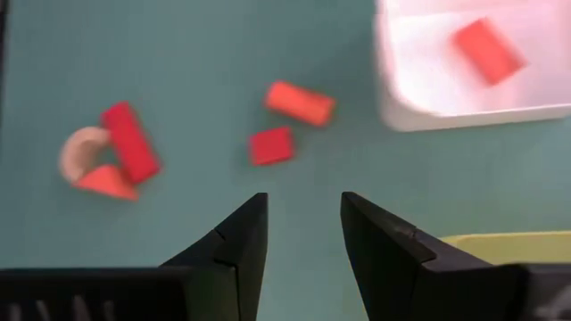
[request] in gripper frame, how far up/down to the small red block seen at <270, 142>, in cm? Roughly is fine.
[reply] down: 3cm
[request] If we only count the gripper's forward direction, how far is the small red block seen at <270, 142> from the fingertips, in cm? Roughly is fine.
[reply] about 17cm
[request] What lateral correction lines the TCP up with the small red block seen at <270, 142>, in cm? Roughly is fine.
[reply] left: 2cm
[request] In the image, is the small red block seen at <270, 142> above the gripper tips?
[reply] yes
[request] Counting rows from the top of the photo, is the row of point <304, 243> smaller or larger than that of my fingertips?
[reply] larger
